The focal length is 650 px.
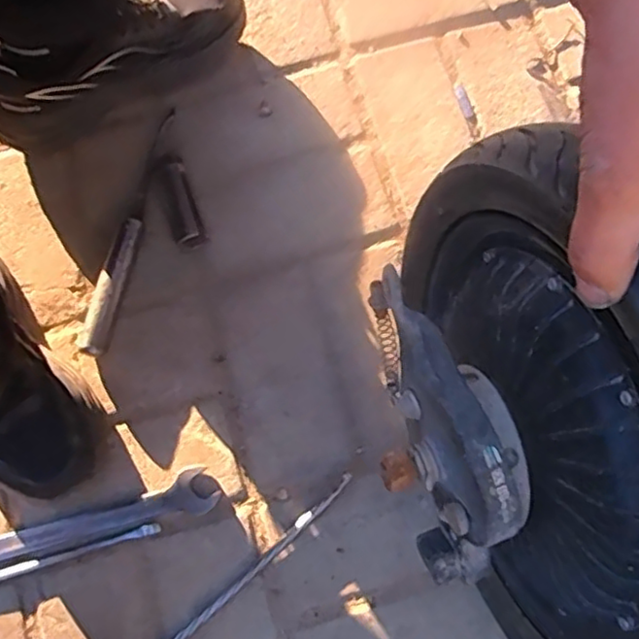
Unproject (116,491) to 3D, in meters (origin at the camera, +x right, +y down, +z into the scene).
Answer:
(-0.176, 0.149, 0.564)

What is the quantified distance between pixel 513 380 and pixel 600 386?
0.062 metres

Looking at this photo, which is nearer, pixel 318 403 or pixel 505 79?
pixel 318 403

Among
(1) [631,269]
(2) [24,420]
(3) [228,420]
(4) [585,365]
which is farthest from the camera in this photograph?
(3) [228,420]

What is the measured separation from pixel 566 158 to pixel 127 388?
1.386 ft

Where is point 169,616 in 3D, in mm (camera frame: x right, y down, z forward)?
(-123, 242, 532)

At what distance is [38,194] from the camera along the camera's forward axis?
2.075 ft

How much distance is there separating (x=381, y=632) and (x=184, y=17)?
1.874ft

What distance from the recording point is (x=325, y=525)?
1.812 ft

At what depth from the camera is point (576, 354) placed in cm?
31.3

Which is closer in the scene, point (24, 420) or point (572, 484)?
point (572, 484)

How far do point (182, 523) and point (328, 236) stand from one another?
287 millimetres

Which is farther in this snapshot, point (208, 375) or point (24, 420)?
point (208, 375)

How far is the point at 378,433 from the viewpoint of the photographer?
22.23 inches

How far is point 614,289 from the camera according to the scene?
24.9 cm

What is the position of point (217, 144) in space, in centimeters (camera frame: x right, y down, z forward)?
(-10.1, -17.3, 64.3)

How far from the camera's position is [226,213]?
626mm

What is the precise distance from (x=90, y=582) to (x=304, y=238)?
0.352m

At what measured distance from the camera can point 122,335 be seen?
590 mm

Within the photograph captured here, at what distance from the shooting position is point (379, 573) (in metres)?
0.540

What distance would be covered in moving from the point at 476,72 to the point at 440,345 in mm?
416

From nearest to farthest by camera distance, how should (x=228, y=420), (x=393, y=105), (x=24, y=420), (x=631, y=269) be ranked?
(x=631, y=269) < (x=24, y=420) < (x=228, y=420) < (x=393, y=105)

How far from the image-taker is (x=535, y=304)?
333mm
